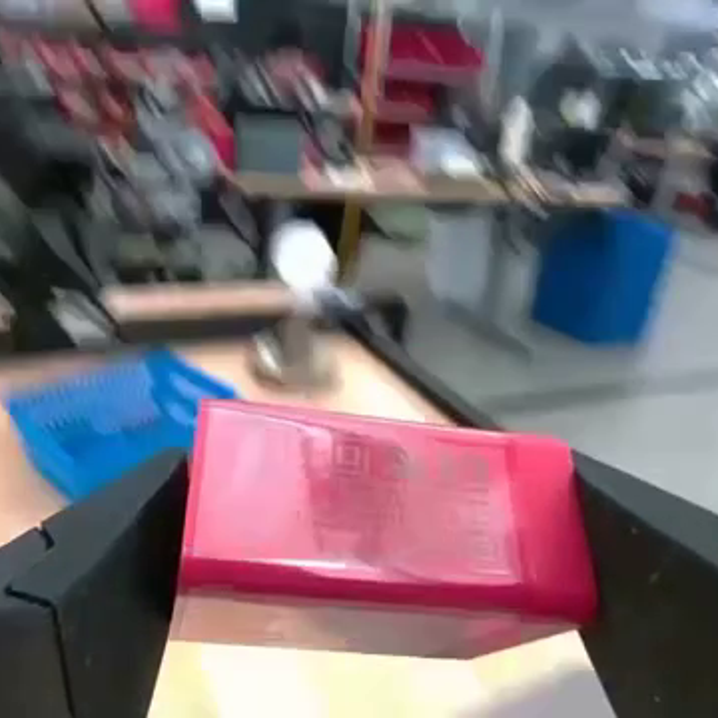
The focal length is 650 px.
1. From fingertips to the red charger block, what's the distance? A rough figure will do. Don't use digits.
One inch.
